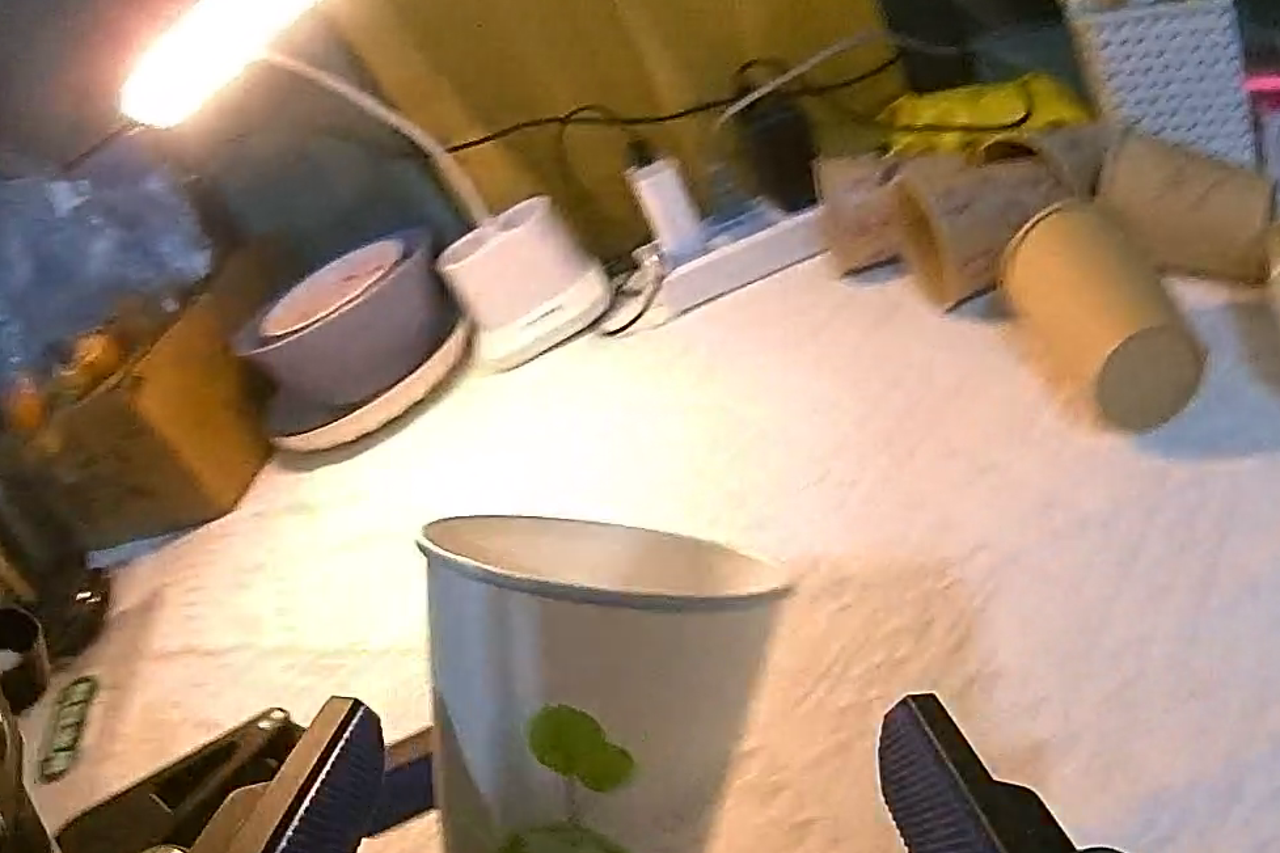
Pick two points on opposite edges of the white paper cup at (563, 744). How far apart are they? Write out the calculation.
Physical size ≈ 5.3 cm
Opposite edges: (436, 738), (734, 752)
Size in pixels = √((734 - 436)² + (752 - 738)²) = 298 px
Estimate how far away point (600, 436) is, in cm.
43.2
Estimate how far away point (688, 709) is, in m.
0.128
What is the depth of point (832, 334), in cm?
41.6
